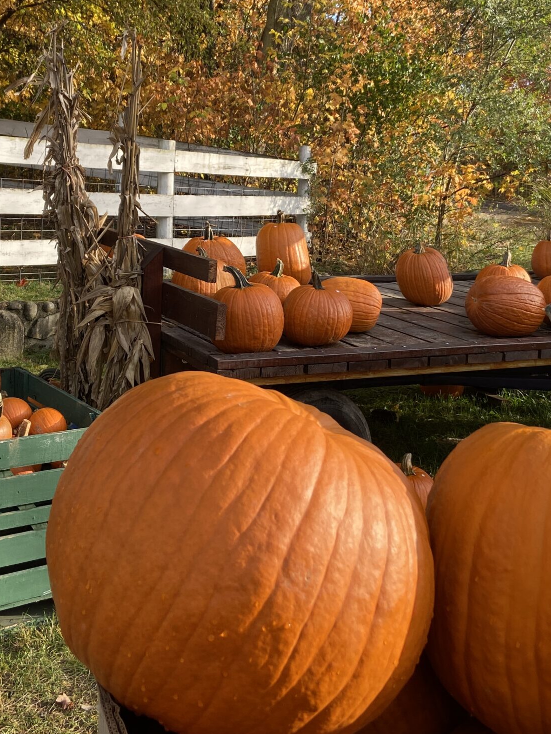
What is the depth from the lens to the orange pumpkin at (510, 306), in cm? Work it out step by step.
Opposite edges: (465, 305), (545, 305)
Real size across the line of sight ≈ 38.6 cm
Size in pixels = 545 - 465 = 80 px
Focal length ≈ 830 px
Distance = focal length * real size / size in pixels = 830 * 38.6 / 80 = 400.5 cm
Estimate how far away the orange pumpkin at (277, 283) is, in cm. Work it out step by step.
Opposite edges: (257, 272), (282, 302)
Real size across the line of sight ≈ 18.9 cm
Size in pixels = sqrt((282 - 257)^2 + (302 - 272)^2) = 39 px
Distance = focal length * real size / size in pixels = 830 * 18.9 / 39 = 402.2 cm
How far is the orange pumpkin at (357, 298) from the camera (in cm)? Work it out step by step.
Opposite edges: (325, 288), (377, 288)
Real size across the line of sight ≈ 25.3 cm
Size in pixels = 377 - 325 = 52 px
Distance = focal length * real size / size in pixels = 830 * 25.3 / 52 = 403.8 cm
